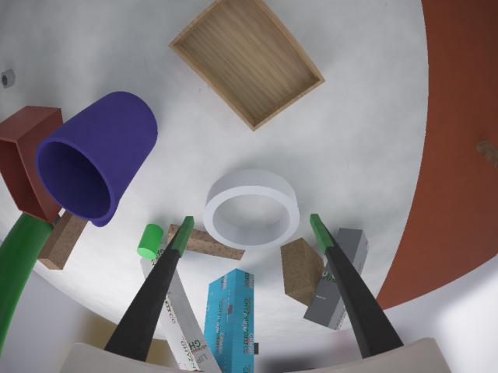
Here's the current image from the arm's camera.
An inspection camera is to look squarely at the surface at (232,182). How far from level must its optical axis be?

0 deg.

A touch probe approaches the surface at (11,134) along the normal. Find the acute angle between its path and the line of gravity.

90 deg.

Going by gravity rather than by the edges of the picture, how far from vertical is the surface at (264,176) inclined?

0 deg.

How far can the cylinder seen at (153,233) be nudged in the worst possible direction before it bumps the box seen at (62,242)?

7 centimetres.

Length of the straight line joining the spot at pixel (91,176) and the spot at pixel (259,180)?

15 centimetres.

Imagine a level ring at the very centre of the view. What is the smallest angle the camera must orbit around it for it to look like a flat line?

51 deg.

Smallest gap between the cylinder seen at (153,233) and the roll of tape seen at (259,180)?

7 centimetres.

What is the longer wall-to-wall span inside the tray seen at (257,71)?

8 centimetres.

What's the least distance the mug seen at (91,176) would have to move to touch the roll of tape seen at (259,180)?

7 centimetres.

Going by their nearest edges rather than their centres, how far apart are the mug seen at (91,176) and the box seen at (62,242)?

6 centimetres.

